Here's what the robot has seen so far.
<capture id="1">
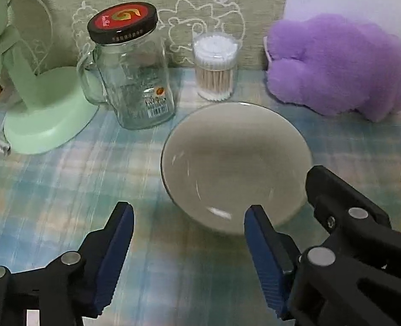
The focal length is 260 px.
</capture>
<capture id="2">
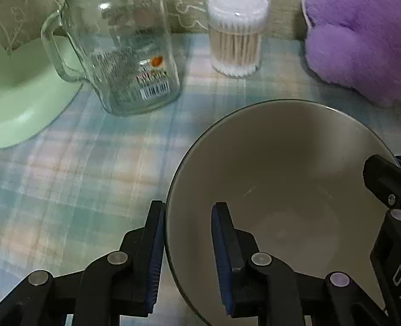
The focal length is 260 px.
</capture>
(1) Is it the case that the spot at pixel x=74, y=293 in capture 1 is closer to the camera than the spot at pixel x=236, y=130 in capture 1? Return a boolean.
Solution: True
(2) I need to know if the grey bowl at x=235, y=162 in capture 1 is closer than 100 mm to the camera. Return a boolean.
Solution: False
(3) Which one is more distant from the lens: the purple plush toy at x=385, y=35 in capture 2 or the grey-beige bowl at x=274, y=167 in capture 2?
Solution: The purple plush toy is further away.
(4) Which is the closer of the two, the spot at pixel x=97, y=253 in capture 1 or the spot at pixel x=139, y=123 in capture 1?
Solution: The spot at pixel x=97, y=253 in capture 1 is closest.
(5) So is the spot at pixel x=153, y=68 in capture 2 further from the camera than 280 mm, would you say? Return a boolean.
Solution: False
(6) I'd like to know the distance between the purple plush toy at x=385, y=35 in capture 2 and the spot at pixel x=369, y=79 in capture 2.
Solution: About 46 mm.
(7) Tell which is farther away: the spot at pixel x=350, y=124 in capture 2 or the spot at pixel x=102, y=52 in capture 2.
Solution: My answer is the spot at pixel x=102, y=52 in capture 2.
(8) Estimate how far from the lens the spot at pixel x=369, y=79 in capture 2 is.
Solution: I'd estimate 199 mm.
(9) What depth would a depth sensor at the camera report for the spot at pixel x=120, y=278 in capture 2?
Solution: I'd say 72 mm.
